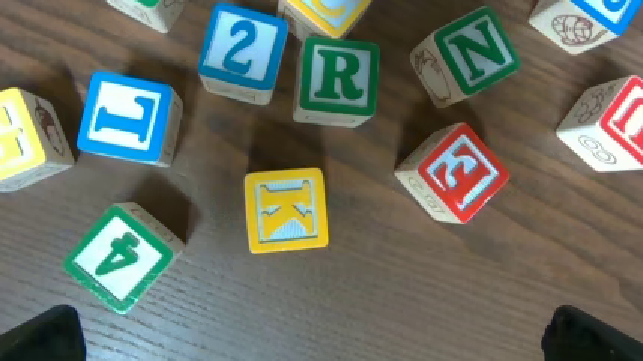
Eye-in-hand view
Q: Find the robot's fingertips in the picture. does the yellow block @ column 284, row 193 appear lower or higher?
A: higher
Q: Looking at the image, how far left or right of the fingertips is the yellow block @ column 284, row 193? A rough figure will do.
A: left by 1 cm
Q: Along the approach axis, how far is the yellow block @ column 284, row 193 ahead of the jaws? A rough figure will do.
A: 9 cm
